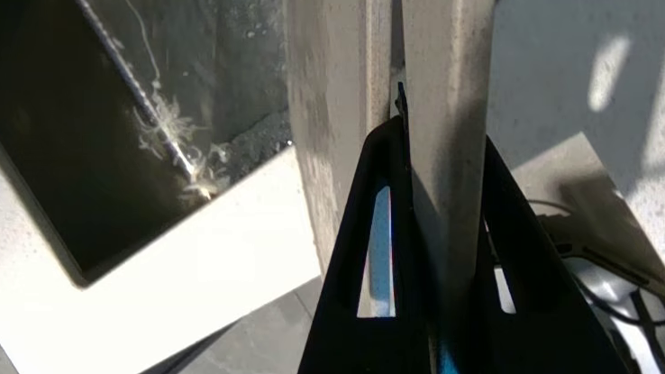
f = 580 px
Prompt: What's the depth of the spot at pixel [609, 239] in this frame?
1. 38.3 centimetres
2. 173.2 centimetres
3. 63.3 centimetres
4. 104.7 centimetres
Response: 1. 38.3 centimetres

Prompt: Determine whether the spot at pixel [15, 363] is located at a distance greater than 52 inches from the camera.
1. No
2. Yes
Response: 1. No

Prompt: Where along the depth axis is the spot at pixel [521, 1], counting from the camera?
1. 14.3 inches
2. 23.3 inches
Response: 1. 14.3 inches

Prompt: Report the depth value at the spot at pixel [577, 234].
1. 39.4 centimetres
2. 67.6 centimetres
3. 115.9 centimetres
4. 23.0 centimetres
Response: 1. 39.4 centimetres

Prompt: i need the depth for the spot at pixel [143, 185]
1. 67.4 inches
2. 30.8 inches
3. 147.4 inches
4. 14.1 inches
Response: 2. 30.8 inches

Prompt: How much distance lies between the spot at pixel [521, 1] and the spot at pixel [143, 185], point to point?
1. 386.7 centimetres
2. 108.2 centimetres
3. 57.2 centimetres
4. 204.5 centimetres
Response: 3. 57.2 centimetres

